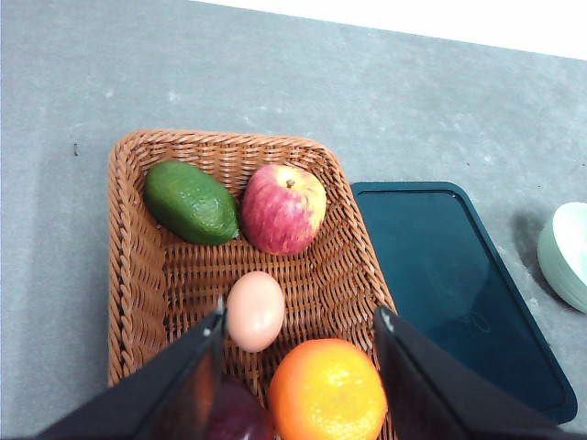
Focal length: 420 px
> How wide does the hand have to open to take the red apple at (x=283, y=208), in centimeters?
6.9 centimeters
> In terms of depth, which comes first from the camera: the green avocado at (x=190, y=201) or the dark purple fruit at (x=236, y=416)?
The dark purple fruit
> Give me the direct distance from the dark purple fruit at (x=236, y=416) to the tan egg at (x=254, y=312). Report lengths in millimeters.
75 millimeters
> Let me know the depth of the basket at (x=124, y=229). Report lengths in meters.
0.289 meters
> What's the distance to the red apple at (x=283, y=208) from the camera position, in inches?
12.8 inches
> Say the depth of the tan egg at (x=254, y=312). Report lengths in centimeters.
29.8 centimeters
